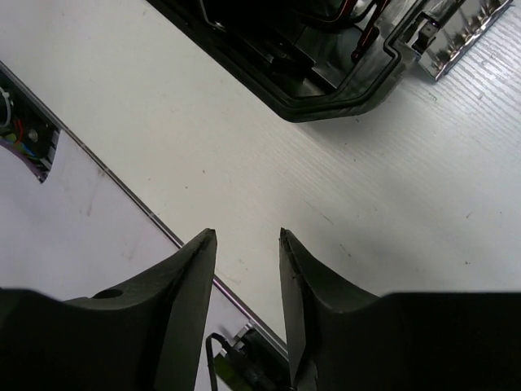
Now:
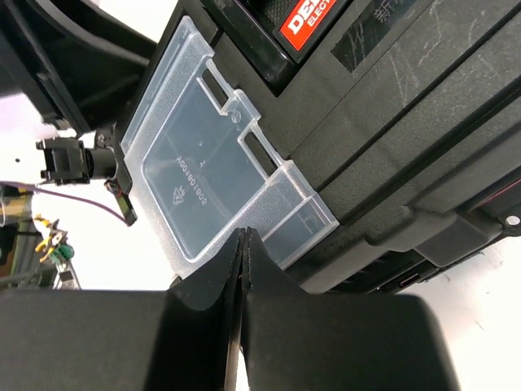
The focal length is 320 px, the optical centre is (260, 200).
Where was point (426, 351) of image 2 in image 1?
on the gripper
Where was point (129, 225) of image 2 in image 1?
[43, 182]
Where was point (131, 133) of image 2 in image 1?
out of view
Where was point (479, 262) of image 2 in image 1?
[466, 64]
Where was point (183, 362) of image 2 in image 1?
on the gripper
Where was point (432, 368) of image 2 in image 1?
on the gripper
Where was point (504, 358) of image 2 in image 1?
[504, 165]
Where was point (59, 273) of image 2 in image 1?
out of view
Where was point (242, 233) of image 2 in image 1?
moved
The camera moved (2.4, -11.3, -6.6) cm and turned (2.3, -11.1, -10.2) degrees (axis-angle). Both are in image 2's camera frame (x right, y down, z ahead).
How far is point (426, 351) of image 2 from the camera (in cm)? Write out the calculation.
Match in image 1: it moves with the camera, so can't triangulate
Depth by eye ~ 3.0 cm
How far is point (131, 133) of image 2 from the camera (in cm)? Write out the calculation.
Match in image 1: out of view, so can't triangulate
Depth by eye ~ 22.6 cm
